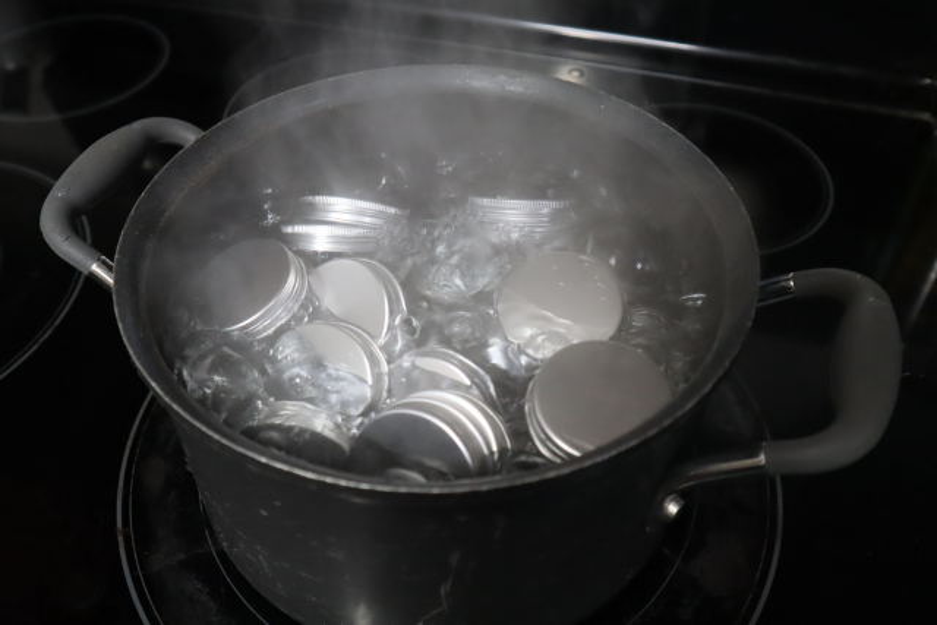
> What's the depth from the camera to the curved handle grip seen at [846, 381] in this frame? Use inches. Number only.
16.0
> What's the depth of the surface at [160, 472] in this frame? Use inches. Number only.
19.7
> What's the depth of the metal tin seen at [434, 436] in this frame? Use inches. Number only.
16.2
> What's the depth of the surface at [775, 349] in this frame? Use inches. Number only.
21.2
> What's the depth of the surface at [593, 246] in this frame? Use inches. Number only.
20.5
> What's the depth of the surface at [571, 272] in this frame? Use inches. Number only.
19.4
